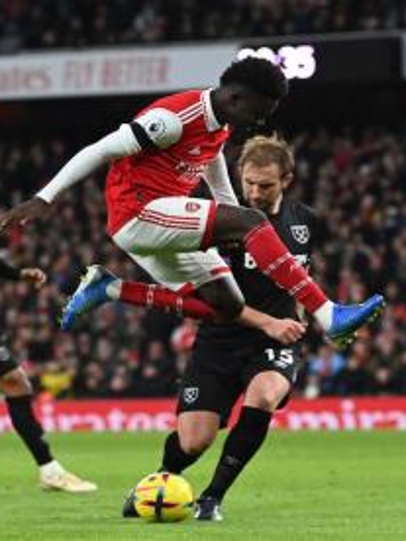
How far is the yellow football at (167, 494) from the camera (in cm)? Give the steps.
Edge pixels: (132, 497), (193, 497)
Real size ≈ 34.9 cm
Size in the image = 193 - 132 = 61 px
Focal length ≈ 1920 px
Distance from the camera = focal length × real size / size in the image = 1920 × 34.9 / 61 = 1098.5 cm
